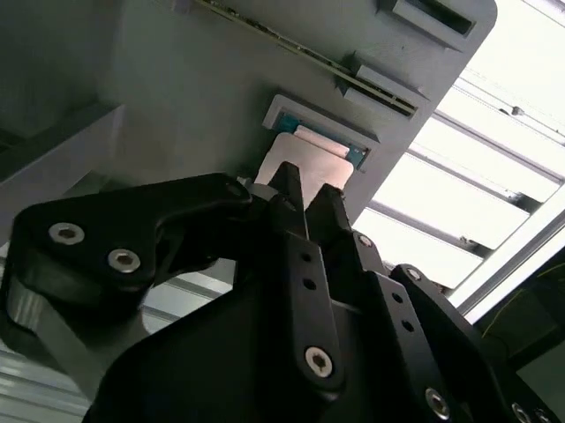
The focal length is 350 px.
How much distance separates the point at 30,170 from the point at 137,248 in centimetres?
7.9

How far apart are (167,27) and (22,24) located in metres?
0.07

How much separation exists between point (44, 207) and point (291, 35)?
0.422ft

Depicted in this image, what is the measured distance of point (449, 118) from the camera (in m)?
0.18

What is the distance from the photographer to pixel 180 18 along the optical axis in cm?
15.6

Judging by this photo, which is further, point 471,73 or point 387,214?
point 387,214

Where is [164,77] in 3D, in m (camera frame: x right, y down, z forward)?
(-0.057, -0.065, 0.170)

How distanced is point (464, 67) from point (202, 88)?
0.12 m

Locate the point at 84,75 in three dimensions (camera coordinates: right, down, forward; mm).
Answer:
(-97, -67, 171)

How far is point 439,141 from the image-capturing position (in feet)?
0.62

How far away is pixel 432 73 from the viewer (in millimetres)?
163

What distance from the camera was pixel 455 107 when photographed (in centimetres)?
17.9

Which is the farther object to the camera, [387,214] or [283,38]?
[387,214]

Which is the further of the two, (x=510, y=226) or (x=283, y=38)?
(x=510, y=226)

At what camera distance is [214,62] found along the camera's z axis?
165 millimetres

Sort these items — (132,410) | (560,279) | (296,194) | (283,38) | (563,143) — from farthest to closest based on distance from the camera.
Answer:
1. (560,279)
2. (563,143)
3. (283,38)
4. (296,194)
5. (132,410)

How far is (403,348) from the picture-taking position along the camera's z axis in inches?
2.93

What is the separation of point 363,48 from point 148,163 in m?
0.13

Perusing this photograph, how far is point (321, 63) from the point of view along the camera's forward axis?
0.14 meters

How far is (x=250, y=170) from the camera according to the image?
194mm

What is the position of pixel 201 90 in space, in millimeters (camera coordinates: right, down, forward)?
(-39, -59, 172)

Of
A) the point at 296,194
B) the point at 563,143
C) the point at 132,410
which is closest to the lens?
the point at 132,410
